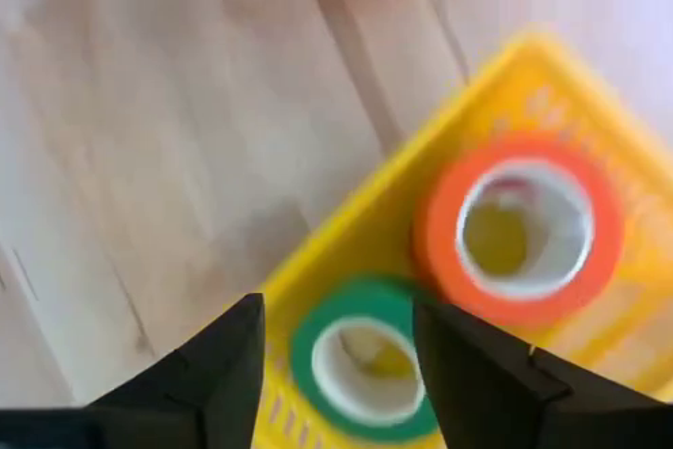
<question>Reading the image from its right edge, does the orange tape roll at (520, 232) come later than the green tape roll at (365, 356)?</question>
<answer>no</answer>
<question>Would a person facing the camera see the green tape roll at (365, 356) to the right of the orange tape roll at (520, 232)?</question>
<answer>yes</answer>
